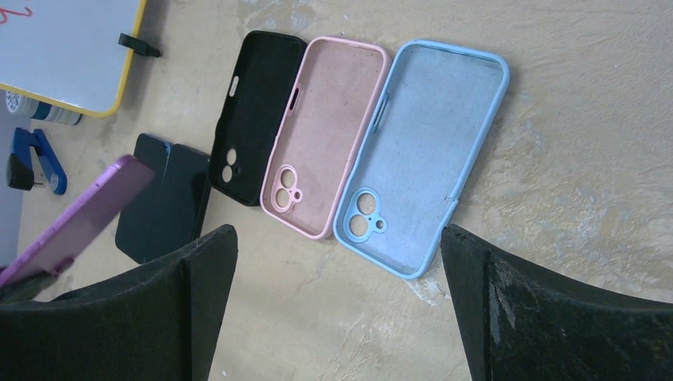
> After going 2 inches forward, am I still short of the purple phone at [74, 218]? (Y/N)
Y
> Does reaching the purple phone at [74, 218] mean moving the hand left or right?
Left.
